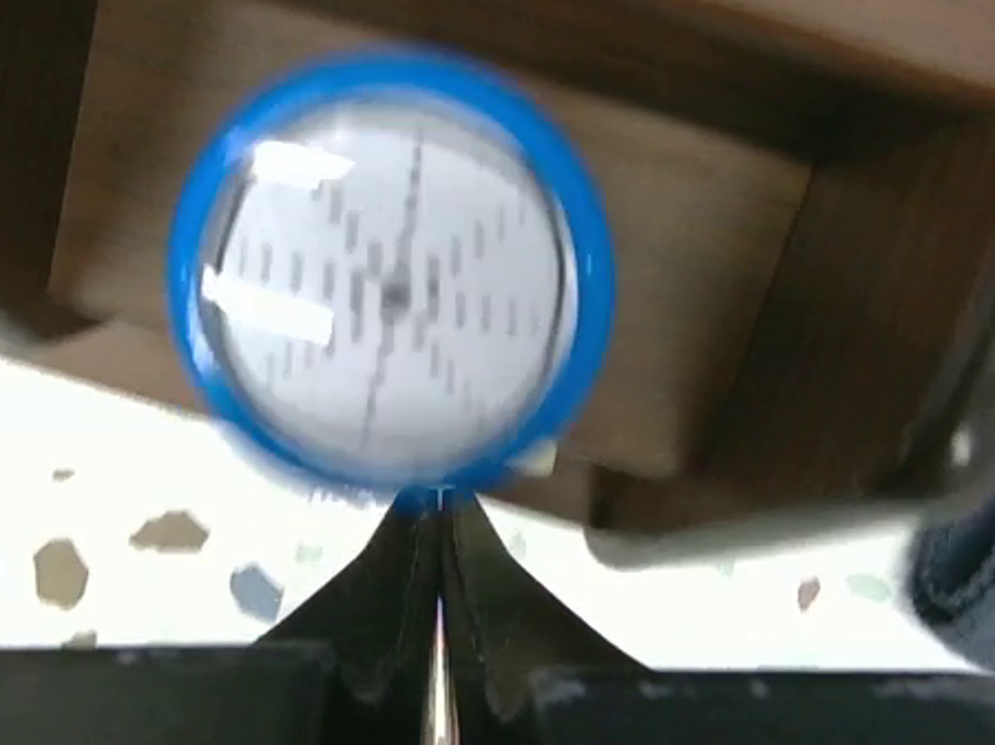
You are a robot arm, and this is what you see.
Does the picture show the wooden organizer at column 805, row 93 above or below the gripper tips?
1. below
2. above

2

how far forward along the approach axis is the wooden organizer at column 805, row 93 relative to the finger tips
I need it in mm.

16 mm

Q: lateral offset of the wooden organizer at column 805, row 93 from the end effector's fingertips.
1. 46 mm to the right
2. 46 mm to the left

1

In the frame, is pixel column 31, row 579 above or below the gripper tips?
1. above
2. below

2

